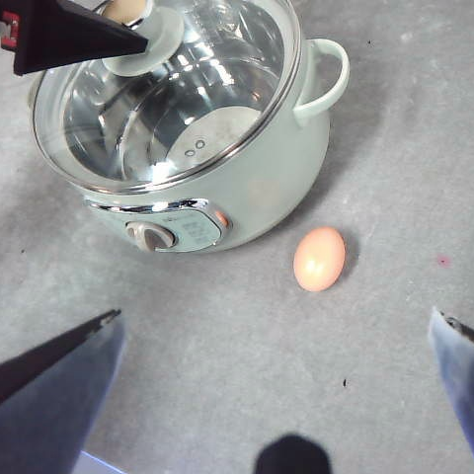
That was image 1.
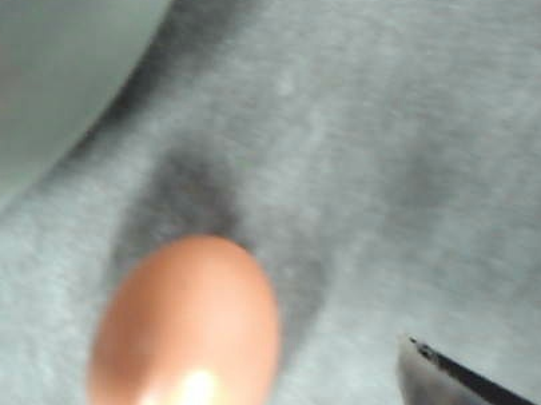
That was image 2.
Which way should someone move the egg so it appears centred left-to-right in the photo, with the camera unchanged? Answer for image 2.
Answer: right
